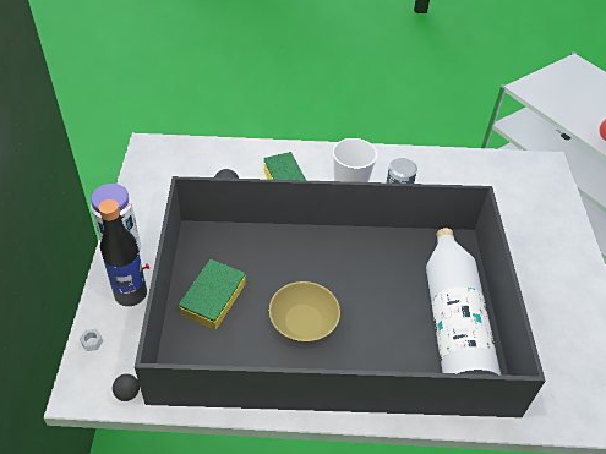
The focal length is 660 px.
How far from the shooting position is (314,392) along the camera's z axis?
1008 millimetres

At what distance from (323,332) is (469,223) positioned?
1.276 feet

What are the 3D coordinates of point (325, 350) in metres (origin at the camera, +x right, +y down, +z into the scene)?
(0.037, 0.210, 1.125)

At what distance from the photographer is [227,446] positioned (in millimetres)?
1858

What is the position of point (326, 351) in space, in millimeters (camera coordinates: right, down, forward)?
(39, 212, 1123)

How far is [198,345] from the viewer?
44.06 inches

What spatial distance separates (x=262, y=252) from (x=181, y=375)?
34.9 centimetres

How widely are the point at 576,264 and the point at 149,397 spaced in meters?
0.824

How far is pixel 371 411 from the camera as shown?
1.055 metres

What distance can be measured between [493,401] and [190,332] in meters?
0.507

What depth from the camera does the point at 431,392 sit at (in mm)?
1004

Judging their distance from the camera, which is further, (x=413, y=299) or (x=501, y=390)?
(x=413, y=299)

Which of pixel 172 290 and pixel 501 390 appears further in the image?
pixel 172 290

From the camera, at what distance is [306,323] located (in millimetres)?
1154

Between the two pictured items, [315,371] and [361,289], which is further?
[361,289]

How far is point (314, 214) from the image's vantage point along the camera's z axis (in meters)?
1.290

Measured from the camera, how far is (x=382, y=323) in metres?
1.166
